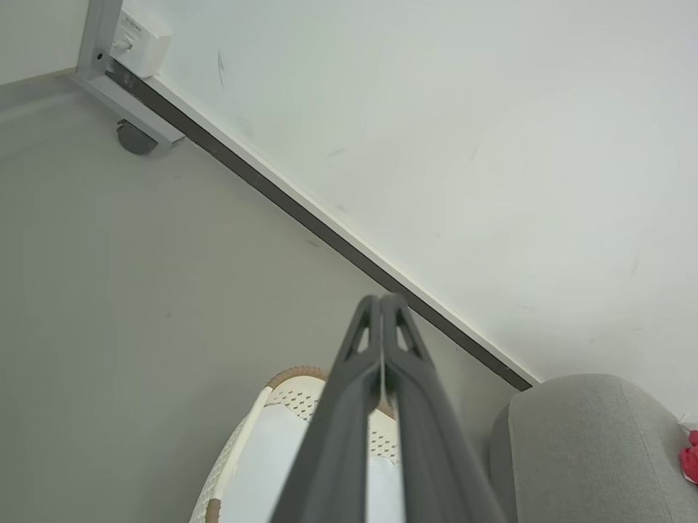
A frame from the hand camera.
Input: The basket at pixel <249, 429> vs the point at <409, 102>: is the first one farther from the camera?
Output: No.
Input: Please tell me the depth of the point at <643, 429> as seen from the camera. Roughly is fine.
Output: 51 cm.
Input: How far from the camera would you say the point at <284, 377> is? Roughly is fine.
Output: 41 cm.
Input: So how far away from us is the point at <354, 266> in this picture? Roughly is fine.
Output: 87 cm.
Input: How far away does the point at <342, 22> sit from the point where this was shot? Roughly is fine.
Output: 60 cm.
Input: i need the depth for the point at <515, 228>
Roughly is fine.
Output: 72 cm.
